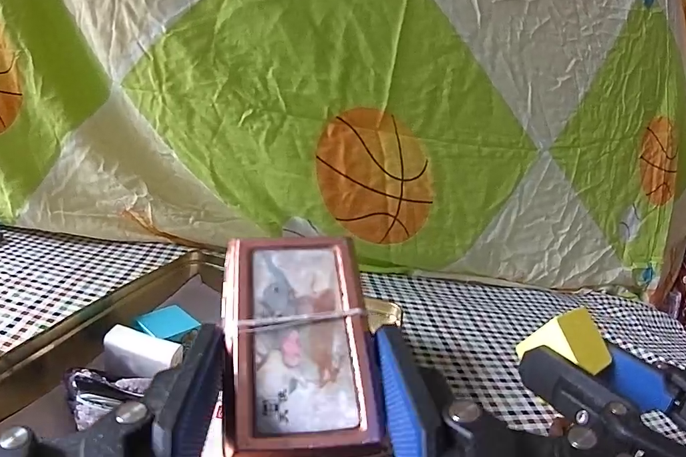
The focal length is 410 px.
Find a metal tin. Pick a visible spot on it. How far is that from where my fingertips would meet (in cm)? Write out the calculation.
Where the fingertips would meet: pixel (297, 337), depth ≈ 13.1 cm
Metal tin: pixel (252, 445), depth ≈ 9.2 cm
Ahead = object depth - fingertip depth = 9.2 - 13.1 = -3.9 cm
Right of the fingertips ≈ -1.1 cm
Down from the fingertips ≈ 1.9 cm
Distance = sqrt(ahead^2 + right^2 + down^2) = sqrt((-3.9)^2 + (-1.1)^2 + 1.9^2) = 4.5 cm
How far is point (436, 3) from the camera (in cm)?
41.3
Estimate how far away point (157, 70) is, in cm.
41.0
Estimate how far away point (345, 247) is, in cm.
13.1
